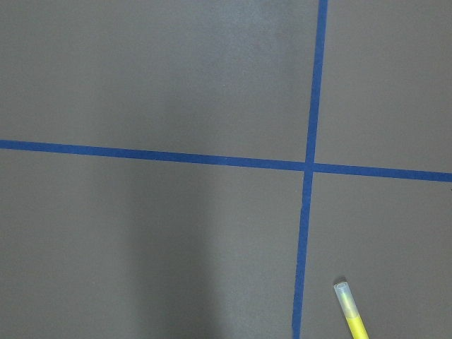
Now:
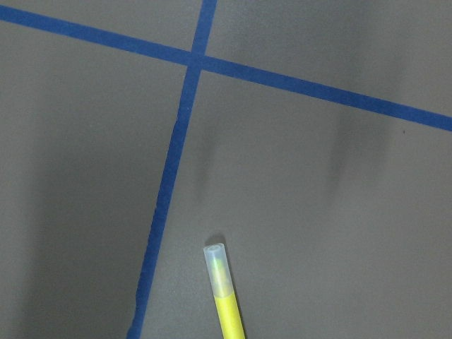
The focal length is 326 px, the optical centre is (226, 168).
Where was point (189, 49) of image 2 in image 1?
[303, 161]
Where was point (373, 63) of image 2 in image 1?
[422, 149]
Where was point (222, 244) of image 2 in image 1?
[346, 282]
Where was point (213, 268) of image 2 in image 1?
[343, 299]
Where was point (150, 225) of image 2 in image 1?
[295, 276]
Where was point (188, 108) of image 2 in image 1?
[308, 197]
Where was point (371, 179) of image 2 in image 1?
[436, 222]
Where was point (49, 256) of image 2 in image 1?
[232, 307]
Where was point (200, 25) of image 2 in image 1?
[308, 144]
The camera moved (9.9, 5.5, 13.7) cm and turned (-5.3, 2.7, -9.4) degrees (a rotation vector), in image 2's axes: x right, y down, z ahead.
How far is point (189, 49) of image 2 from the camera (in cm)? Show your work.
Match in image 1: (303, 161)
Lens distortion: small
Corrected for the turn = (303, 161) rotated by (5.3, -2.7, 9.4) degrees = (290, 142)
Shift in x = 290 - 189 = 101 px
Pixels from centre = 290 - 226 = 64 px
Depth = (focal length · move right - pixels from centre · move ahead) / shift = (326 · 9.9 - 64 · 13.7) / 101 = (3227.4 - 876.8) / 101 = 2350.6 / 101 = 23.3 cm
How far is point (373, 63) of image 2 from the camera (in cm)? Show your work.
Match in image 1: (422, 149)
Lens distortion: small
Corrected for the turn = (422, 149) rotated by (5.3, -2.7, 9.4) degrees = (406, 150)
Shift in y = 150 - 63 = 87 px
Pixels from centre = 150 - 168 = -18 px
Depth = (focal length · move down - pixels from centre · move ahead) / shift = (326 · 5.5 - (-18) · 13.7) / 87 = (1793 - (-246.6)) / 87 = 2039.6 / 87 = 23.4 cm
